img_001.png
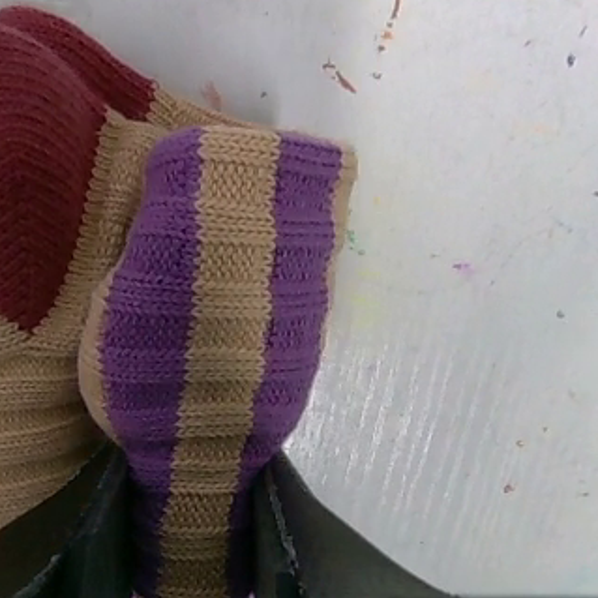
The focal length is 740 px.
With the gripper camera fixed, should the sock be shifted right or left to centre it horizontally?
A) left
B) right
B

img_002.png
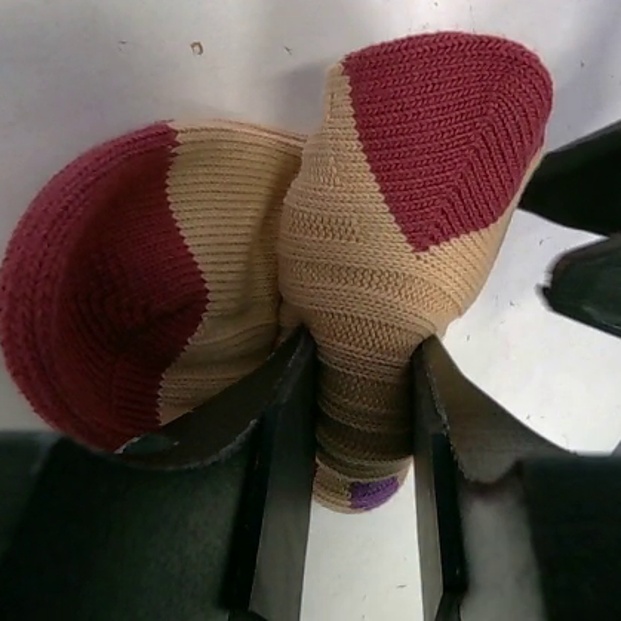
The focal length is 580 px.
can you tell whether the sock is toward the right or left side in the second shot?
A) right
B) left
A

